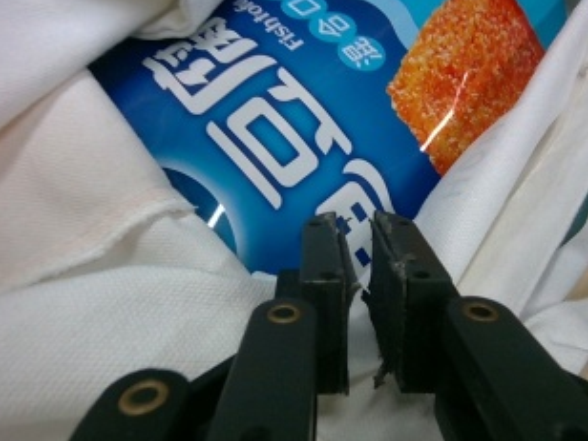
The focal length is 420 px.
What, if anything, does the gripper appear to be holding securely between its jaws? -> Nothing appears securely held.
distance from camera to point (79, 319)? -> Approximately 3.1 inches.
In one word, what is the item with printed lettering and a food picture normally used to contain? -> Food
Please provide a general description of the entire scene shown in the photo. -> A glossy blue snack packet with large white characters and a picture of an orange-brown, crispy-looking piece of food lies among folds of white fabric. The black jaws of a gripper extend into view from the bottom of the photo, in front of the packet.
